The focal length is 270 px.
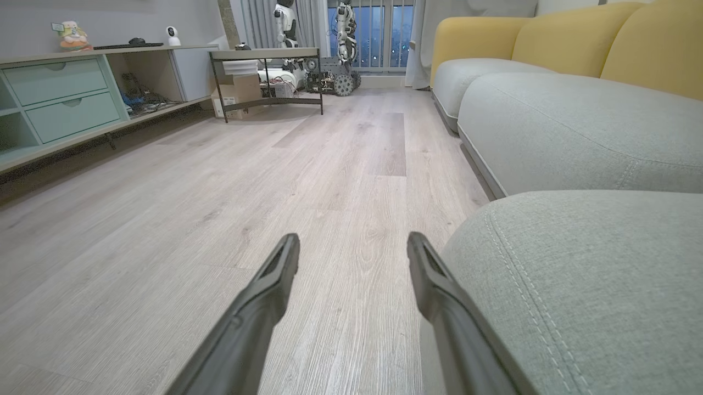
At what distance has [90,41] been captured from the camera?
147.0 cm

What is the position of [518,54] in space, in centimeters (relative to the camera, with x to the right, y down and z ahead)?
(123.5, -106.4, 199.4)

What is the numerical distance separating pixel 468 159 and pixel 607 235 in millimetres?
1108

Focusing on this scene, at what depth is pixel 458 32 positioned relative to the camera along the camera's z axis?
7.104 ft

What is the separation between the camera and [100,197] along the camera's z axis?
104.5 centimetres

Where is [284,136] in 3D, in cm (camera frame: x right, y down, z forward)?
(-38.9, -36.4, 162.3)

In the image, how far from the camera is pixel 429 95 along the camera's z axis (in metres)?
2.643

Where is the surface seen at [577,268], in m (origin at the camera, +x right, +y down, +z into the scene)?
(0.162, 0.050, 0.194)

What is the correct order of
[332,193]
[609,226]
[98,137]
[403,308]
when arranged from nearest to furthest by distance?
1. [609,226]
2. [403,308]
3. [332,193]
4. [98,137]

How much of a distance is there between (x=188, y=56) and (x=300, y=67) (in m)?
1.441

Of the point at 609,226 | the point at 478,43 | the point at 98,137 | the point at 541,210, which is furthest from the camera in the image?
the point at 478,43

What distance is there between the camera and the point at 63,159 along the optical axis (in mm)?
1441

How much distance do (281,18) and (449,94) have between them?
2.051 meters

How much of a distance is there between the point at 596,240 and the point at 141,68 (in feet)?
7.571

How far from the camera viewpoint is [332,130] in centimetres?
169.9

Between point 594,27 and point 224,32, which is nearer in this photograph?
point 594,27

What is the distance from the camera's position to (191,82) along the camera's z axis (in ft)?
5.834

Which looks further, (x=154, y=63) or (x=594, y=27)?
(x=154, y=63)

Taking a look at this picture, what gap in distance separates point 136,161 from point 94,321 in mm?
1067

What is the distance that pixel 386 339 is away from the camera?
0.513m

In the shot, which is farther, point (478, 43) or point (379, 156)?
point (478, 43)

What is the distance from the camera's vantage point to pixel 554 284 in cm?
18.8

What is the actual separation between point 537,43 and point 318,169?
166.7 centimetres
